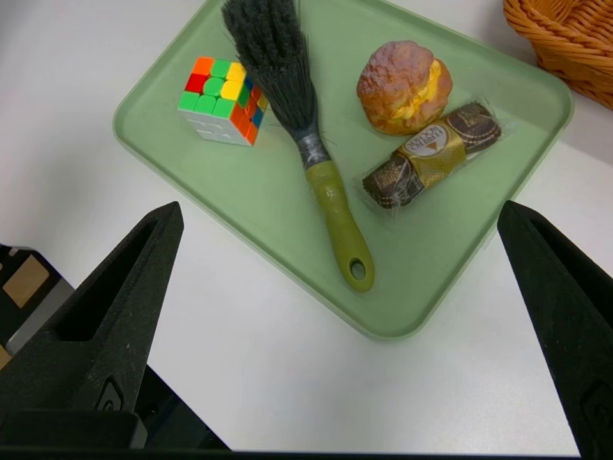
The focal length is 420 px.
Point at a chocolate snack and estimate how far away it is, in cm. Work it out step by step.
Pixel: (463, 133)
Endpoints: (372, 197), (490, 113)
Span in the image = sqrt((490 - 372)**2 + (197 - 113)**2) = 145 px
Real span ~ 11.5 cm
Depth = focal length * real span / span in the image = 420 * 11.5 / 145 = 33.3 cm
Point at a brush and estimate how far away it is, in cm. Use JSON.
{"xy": [262, 21], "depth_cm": 35.1}
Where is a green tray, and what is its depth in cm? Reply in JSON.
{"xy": [244, 181], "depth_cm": 39.6}
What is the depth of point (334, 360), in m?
0.335
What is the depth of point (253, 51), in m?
0.339
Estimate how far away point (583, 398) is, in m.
0.080
